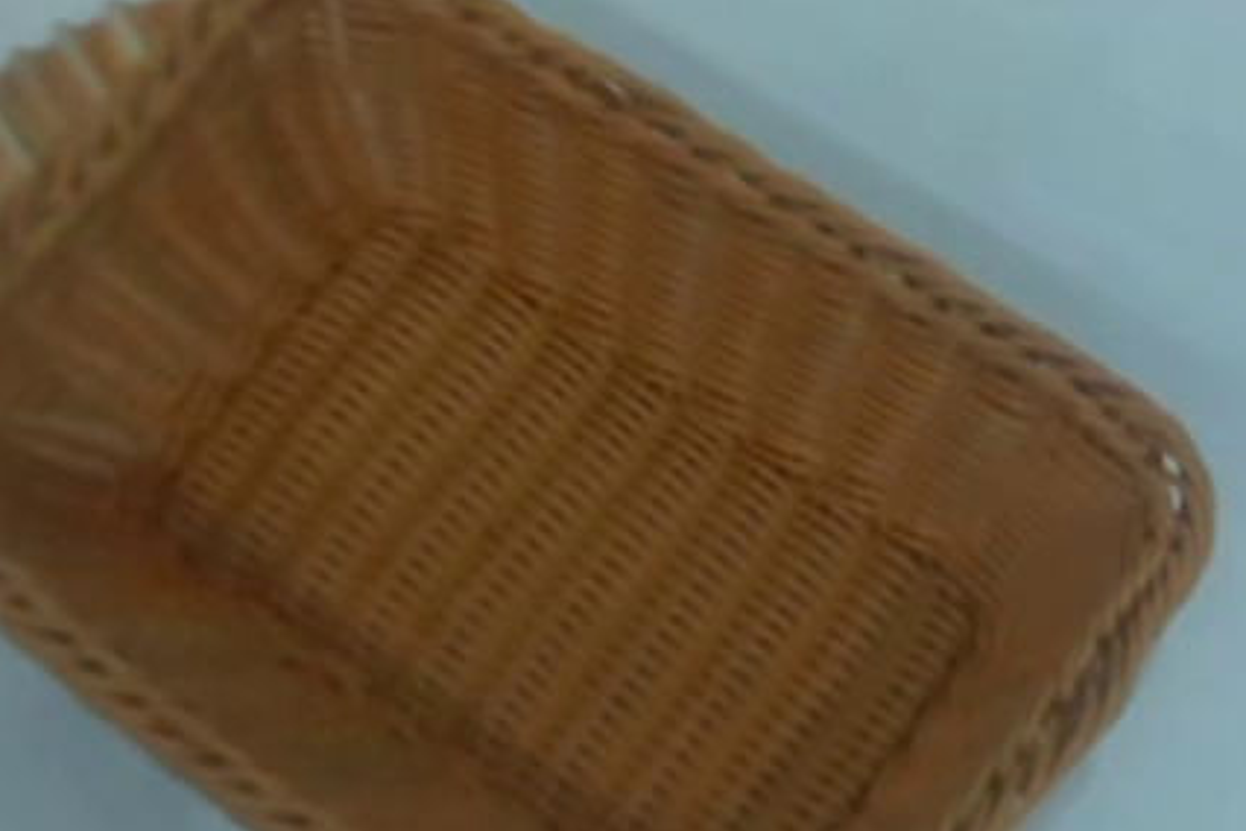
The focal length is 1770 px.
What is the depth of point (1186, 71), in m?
0.548
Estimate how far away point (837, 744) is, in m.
0.483
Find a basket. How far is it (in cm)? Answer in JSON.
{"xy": [563, 513], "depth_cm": 50.9}
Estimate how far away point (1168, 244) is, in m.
0.533
